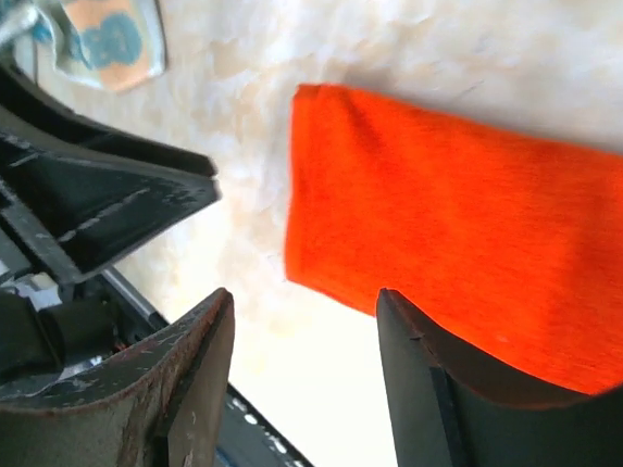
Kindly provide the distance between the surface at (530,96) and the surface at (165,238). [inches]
roughly 12.5 inches
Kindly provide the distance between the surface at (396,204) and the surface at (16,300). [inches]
roughly 13.6 inches
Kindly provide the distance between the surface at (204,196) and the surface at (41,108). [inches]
roughly 3.6 inches
